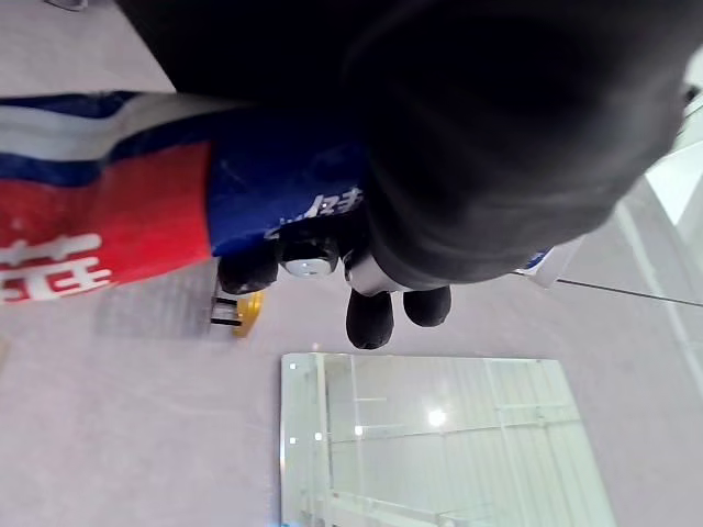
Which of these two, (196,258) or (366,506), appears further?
(366,506)

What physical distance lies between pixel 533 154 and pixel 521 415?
2.002 ft

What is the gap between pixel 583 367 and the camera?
25.65 inches

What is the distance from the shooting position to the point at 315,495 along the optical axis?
383 millimetres

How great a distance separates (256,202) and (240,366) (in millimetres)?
372

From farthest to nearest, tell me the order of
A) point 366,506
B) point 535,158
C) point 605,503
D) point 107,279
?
1. point 605,503
2. point 366,506
3. point 107,279
4. point 535,158

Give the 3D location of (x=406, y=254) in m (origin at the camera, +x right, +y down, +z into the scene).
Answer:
(0.011, -0.005, 0.079)

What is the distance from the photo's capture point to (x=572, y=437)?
0.580 meters

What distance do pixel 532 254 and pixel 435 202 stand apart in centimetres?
2.5

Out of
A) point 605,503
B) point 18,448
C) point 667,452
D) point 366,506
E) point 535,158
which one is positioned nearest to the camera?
point 535,158

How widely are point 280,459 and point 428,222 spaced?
402mm

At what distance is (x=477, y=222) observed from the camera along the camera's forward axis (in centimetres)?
6.1

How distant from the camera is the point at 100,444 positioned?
320mm

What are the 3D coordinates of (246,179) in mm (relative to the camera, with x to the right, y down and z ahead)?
(-26, -22, 76)

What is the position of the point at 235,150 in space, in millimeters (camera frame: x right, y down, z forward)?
(-27, -27, 73)

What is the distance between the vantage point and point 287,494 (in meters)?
0.372

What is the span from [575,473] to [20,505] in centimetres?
71.0

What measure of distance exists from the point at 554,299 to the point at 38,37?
3.226ft

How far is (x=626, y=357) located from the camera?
0.730 m

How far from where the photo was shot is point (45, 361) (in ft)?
1.068

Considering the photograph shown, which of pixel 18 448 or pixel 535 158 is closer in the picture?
pixel 535 158

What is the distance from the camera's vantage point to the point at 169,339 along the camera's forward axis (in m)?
0.385

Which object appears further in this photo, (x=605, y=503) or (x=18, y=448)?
(x=605, y=503)
